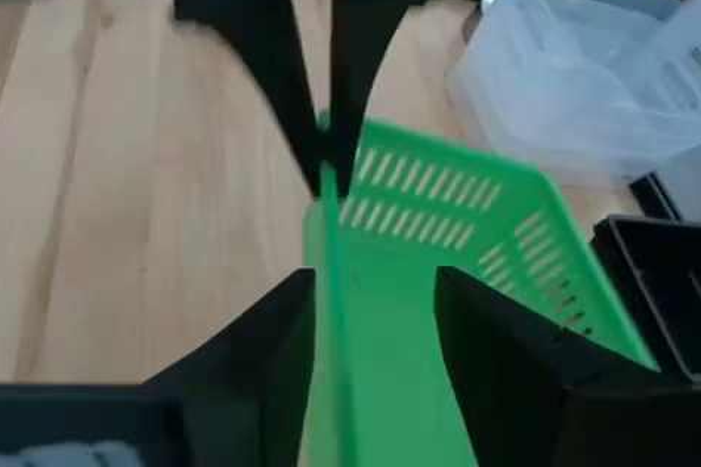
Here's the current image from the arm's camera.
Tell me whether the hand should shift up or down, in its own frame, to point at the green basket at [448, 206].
down

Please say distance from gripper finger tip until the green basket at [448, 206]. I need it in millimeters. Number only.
132

